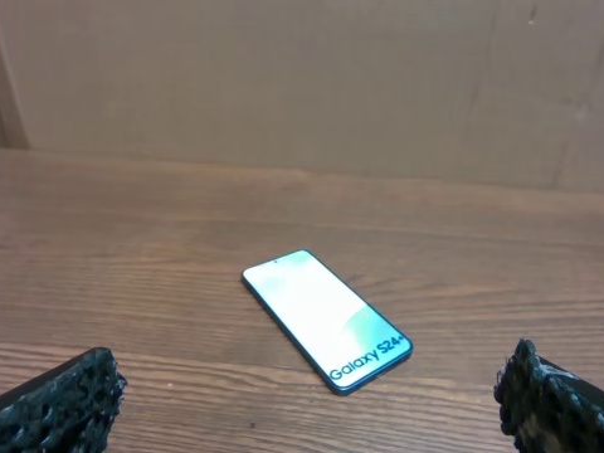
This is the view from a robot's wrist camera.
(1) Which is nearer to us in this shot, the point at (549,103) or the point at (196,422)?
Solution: the point at (196,422)
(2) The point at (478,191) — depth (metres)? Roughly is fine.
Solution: 0.57 metres
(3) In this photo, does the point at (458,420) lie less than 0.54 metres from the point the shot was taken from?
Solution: yes
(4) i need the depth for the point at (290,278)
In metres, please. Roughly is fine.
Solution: 0.38 metres
